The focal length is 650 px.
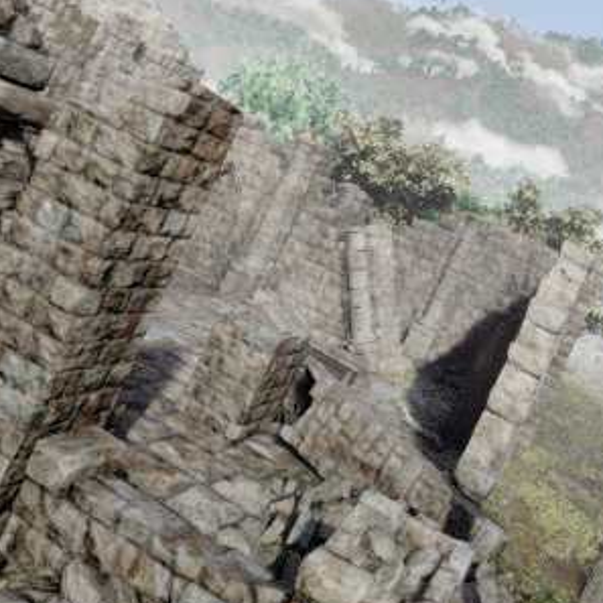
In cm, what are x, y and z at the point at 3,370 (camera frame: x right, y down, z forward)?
(-310, 65, 809)

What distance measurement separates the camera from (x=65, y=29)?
24.4 metres

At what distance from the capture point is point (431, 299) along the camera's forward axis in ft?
82.9

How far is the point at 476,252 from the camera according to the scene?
2470 centimetres

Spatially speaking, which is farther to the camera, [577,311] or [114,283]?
[577,311]

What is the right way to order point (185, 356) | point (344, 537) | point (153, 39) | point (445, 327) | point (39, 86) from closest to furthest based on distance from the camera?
point (344, 537), point (39, 86), point (185, 356), point (445, 327), point (153, 39)

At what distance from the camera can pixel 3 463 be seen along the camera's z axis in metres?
8.06

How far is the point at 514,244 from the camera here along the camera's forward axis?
2423cm

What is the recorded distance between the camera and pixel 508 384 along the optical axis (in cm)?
1259

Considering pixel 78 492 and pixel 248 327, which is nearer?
pixel 78 492

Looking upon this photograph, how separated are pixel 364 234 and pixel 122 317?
1393 centimetres

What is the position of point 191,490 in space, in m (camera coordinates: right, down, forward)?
(-1.48, 2.72, 10.79)

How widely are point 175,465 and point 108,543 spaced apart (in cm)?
343

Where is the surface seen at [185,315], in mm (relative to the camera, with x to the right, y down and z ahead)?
(-2988, 243, 19359)

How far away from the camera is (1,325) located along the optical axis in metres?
8.11

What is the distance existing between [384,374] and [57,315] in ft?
47.6

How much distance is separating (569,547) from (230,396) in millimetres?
7606

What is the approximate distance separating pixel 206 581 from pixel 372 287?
48.1 feet

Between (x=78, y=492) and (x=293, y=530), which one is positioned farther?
(x=293, y=530)

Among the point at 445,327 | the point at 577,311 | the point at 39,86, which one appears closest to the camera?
the point at 39,86

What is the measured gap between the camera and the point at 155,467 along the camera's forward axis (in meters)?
11.0

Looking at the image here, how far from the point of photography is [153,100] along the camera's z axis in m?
7.29

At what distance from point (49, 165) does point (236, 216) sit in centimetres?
1587
